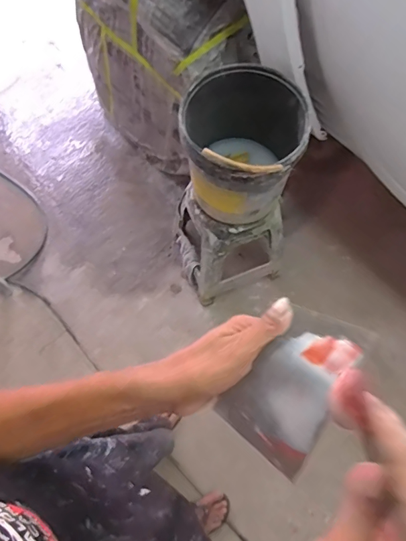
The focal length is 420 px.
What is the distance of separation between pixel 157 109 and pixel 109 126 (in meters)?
0.39

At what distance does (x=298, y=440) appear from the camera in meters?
0.38

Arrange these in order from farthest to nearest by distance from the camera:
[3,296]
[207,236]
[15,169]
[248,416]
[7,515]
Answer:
[15,169] > [3,296] > [207,236] > [248,416] > [7,515]

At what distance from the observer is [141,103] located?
1.54 metres

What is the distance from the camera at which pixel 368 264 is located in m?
1.70

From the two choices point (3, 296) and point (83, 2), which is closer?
point (83, 2)

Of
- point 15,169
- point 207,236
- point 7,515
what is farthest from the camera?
point 15,169

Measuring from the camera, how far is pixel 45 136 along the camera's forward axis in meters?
1.82

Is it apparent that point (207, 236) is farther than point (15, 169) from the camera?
No

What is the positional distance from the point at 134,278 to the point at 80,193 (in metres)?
0.45

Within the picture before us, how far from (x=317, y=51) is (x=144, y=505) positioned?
1007mm

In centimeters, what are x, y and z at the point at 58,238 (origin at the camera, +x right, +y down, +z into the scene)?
(-58.2, -13.1, 170.7)

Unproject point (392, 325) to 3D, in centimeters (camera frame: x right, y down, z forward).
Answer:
(76.4, 22.0, 170.8)

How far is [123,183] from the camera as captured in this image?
1.79 meters

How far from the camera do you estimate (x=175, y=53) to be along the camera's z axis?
1.20 m

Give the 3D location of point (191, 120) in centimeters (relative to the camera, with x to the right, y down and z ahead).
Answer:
(-2.9, -39.1, 110.7)

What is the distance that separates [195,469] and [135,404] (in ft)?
3.94

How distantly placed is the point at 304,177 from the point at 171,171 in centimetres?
55.7

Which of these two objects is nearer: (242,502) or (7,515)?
(7,515)

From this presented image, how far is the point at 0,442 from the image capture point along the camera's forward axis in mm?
388

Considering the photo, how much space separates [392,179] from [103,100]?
3.921 feet

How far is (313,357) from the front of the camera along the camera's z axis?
1.255 feet

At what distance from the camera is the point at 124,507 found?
44.7cm
